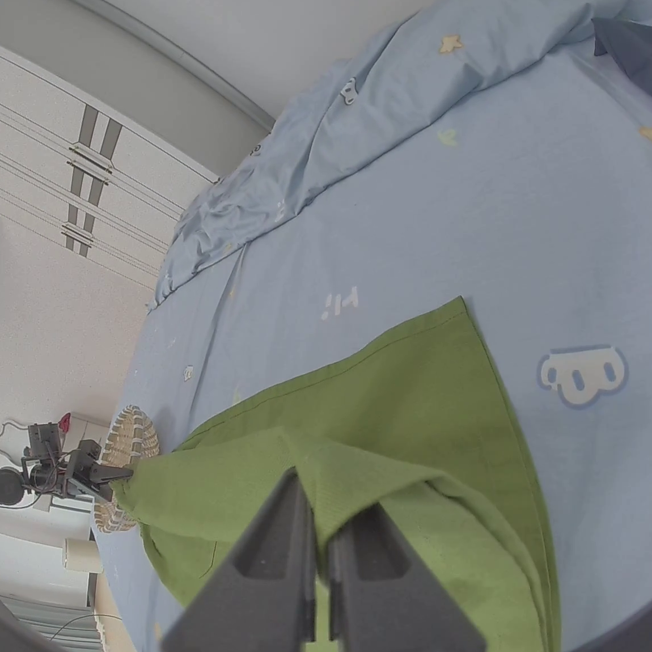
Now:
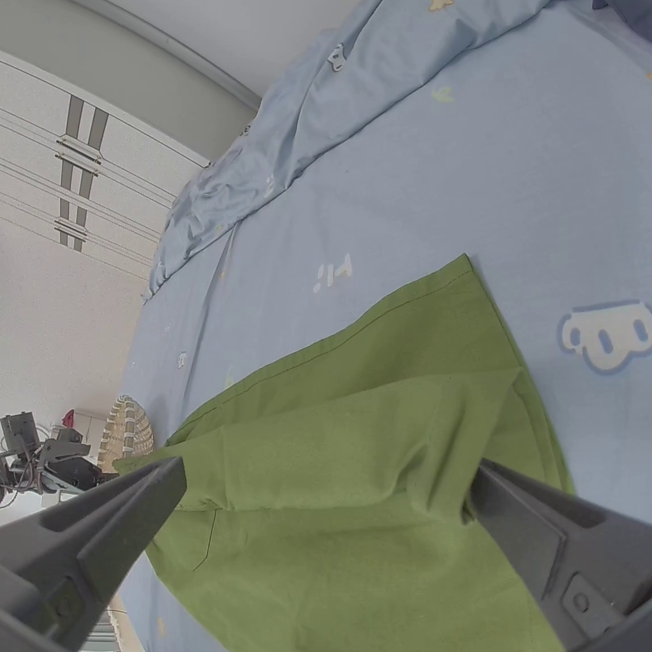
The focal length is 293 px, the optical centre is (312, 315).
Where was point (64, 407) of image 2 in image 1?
[61, 410]
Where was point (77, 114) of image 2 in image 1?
[91, 124]
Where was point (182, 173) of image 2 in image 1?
[192, 187]
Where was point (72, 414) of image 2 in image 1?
[69, 417]
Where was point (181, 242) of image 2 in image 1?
[189, 256]
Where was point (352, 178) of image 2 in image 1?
[361, 213]
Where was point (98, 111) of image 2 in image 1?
[112, 122]
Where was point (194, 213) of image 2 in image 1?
[204, 230]
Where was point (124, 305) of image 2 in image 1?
[126, 312]
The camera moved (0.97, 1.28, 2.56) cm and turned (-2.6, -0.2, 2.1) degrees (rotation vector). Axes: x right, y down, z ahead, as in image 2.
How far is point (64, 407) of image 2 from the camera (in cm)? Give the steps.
In image 1: (61, 410)
Lens distortion: too large to triangulate
Estimated depth ≈ 240.6 cm
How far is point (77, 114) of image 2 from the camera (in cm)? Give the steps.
In image 1: (91, 124)
Lens distortion: too large to triangulate
Estimated depth ≈ 84.8 cm
